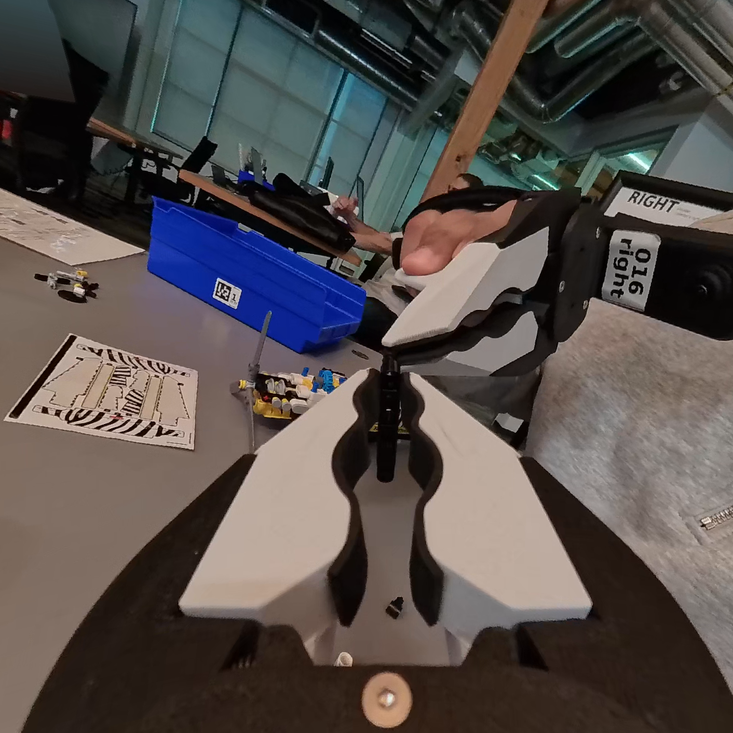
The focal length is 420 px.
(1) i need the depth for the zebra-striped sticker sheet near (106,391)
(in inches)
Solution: Approx. 13.2 in.
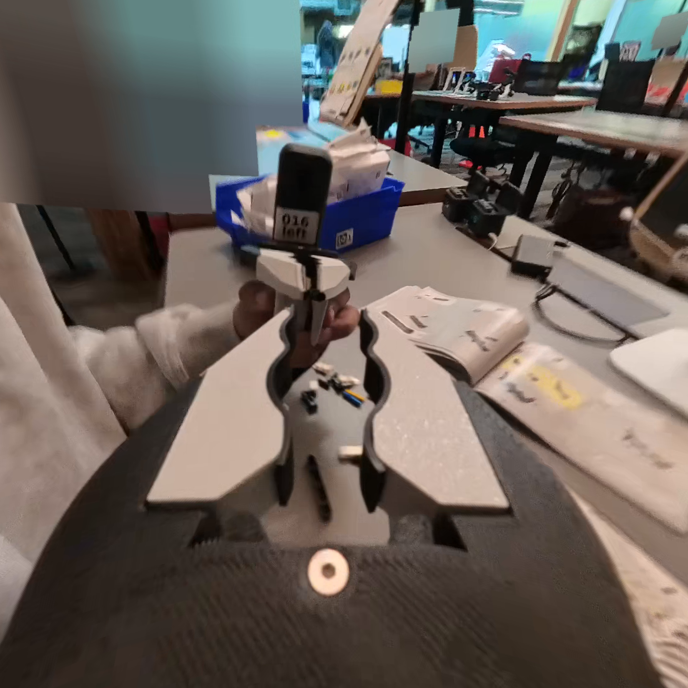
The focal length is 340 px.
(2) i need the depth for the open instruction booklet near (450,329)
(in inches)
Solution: Approx. 16.3 in.
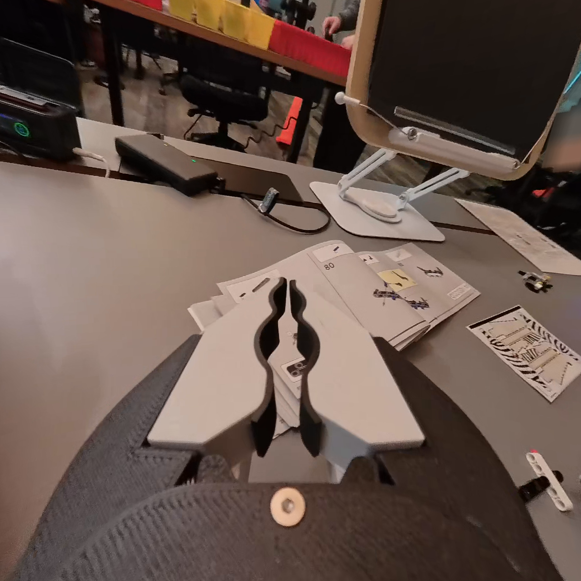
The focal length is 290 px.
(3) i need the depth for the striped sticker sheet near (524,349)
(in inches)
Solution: Approx. 13.4 in.
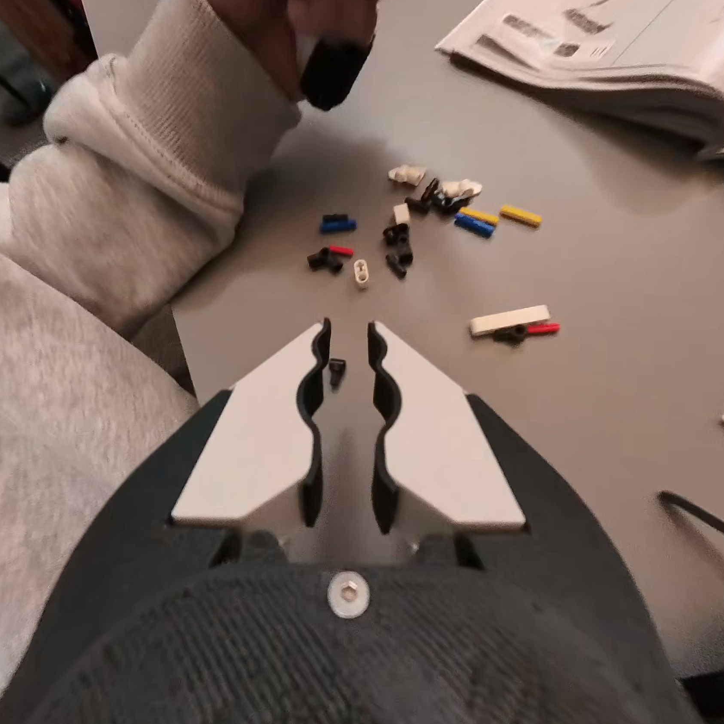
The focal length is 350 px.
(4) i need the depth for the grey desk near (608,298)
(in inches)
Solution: Approx. 7.3 in.
